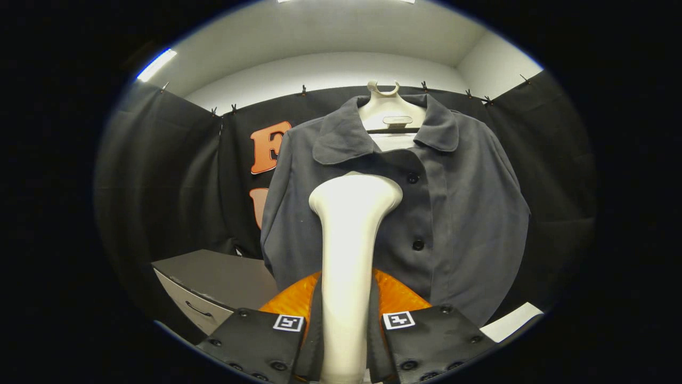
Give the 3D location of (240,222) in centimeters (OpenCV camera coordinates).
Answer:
(-73.9, 18.6, 106.5)

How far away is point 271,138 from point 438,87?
4.270ft

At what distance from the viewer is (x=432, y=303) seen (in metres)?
0.187

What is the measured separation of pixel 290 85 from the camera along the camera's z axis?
1.067 meters

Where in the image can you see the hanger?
(391, 110)

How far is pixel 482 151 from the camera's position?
0.733ft

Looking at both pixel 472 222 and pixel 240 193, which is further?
pixel 240 193

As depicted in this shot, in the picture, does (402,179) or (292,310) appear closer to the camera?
(292,310)

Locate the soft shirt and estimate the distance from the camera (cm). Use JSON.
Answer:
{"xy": [457, 214], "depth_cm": 20.7}

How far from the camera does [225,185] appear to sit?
3.451 feet

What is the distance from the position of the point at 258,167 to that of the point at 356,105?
95.2cm

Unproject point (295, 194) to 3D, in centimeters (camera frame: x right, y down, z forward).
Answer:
(-7.3, -0.8, 24.6)

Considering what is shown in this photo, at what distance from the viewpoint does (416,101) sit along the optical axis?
276mm

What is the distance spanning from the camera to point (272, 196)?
9.20 inches

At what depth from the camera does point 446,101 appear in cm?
84.4

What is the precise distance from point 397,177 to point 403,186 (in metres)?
0.016

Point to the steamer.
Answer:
(349, 240)

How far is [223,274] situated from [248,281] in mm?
105

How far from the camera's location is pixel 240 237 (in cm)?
107.4

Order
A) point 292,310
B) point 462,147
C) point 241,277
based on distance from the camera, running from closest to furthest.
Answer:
point 292,310 < point 462,147 < point 241,277
